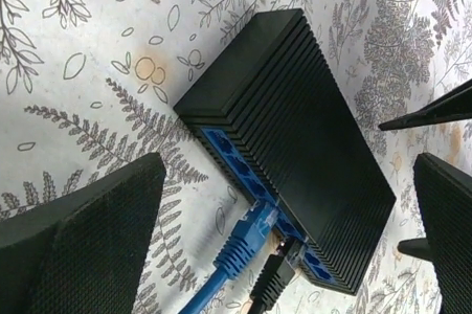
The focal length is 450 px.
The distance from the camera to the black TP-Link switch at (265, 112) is 18 centimeters.
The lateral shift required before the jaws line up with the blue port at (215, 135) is 3 centimeters to the left.
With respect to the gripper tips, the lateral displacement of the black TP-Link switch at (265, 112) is 1 centimeter to the left.
